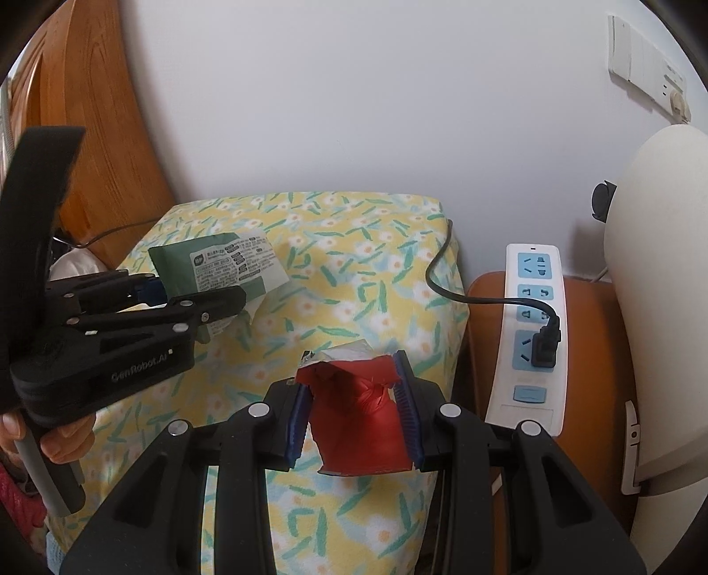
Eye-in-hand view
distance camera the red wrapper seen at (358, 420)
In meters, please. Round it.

0.09

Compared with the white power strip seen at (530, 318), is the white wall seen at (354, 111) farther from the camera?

yes

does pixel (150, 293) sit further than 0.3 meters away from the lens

no

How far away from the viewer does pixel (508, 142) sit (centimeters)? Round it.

24

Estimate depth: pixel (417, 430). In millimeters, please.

71

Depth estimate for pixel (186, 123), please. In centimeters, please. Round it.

28

